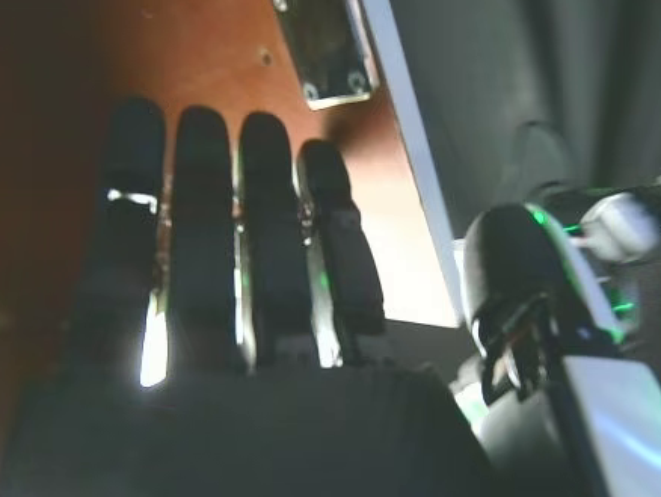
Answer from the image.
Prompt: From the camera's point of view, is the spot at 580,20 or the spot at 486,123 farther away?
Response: spot at 486,123

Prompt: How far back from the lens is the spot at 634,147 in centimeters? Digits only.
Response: 71.8

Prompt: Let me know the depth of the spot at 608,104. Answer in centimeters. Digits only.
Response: 70.2

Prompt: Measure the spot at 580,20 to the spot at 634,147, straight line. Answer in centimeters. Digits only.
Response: 20.8

